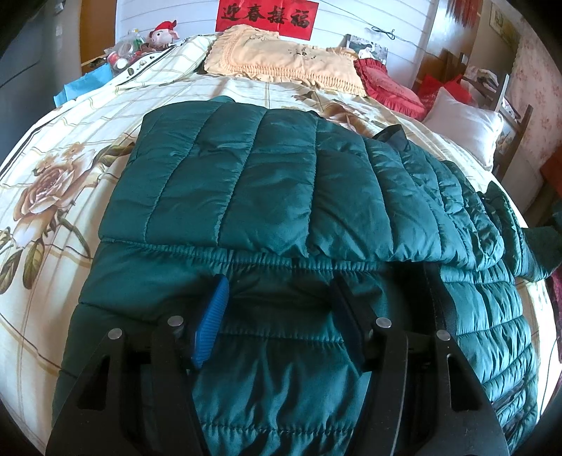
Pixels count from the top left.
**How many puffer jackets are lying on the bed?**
One.

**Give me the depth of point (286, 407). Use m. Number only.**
0.069

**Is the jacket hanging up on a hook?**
No, it's lying flat.

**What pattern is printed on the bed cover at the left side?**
A large flower with leaves.

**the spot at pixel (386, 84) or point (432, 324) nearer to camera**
point (432, 324)

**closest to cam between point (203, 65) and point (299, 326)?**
point (299, 326)

